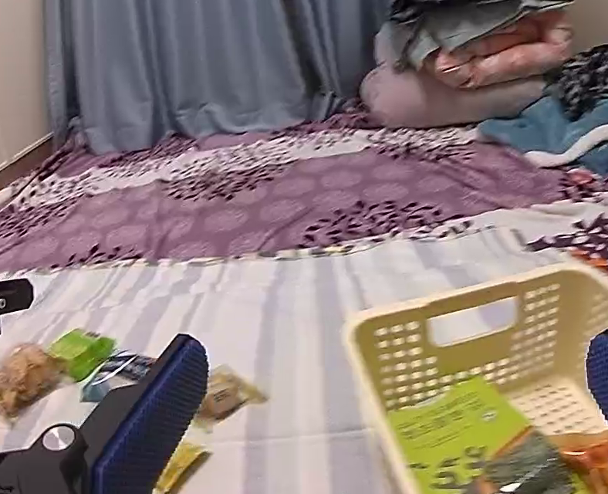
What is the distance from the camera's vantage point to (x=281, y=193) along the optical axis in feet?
3.556

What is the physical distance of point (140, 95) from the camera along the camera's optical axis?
60.26 inches

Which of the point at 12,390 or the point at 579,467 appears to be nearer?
the point at 579,467

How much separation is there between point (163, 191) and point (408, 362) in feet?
3.230

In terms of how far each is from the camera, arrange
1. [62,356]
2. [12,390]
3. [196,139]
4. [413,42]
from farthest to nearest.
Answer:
[196,139], [413,42], [62,356], [12,390]

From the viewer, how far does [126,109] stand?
1.541 m

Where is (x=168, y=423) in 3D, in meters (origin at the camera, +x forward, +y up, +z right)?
(0.097, -0.039, -0.031)

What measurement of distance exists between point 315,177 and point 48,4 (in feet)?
3.939

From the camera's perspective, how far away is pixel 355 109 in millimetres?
1633

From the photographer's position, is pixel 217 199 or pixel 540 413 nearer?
pixel 540 413

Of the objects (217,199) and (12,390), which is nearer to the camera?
(12,390)

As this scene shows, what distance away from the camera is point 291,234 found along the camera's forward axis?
0.895 m

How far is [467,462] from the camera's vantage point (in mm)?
245

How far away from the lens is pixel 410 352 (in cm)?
32.3

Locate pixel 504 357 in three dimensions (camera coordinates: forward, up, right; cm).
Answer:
(33.6, -8.8, 15.1)

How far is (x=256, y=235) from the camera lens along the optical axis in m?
0.915

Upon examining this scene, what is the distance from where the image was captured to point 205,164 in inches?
52.73

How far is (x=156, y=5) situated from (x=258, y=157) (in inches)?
27.40

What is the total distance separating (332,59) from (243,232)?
87.3 centimetres

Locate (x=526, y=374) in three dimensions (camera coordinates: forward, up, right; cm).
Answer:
(34.7, -10.8, 17.6)

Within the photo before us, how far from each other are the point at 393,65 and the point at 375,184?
0.531 m

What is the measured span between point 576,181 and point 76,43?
163.9 cm

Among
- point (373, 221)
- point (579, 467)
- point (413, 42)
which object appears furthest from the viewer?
point (413, 42)
